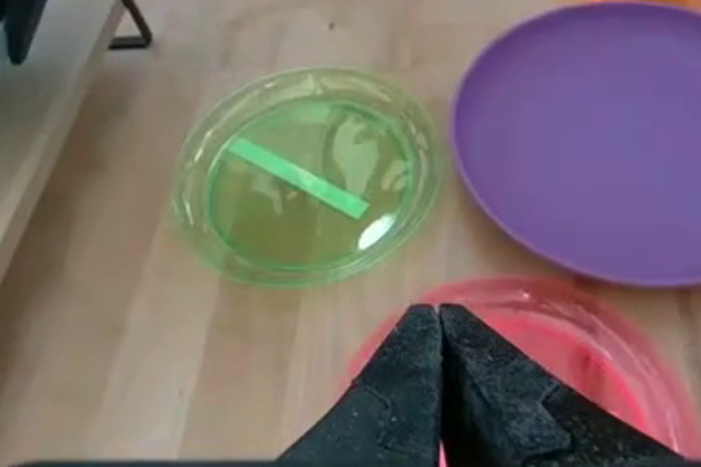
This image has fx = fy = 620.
After a top-bottom mirror of this image, would the purple plate at (648, 139) sit in the right or left half?
Answer:
Right
Suppose the image is mirrored so that its left and right trade places. Is the purple plate at (648, 139) then on the right or left side?
Answer:
Left
